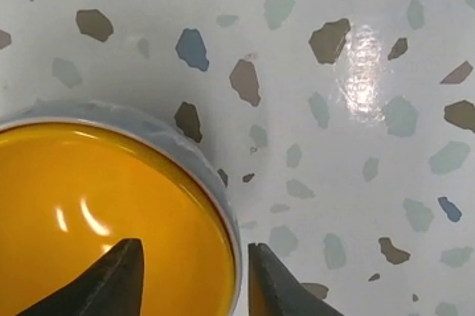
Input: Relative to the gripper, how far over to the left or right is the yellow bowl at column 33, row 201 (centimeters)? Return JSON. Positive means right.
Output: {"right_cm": -6.8}
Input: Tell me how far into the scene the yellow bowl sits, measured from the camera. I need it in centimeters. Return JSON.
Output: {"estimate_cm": 20.8}
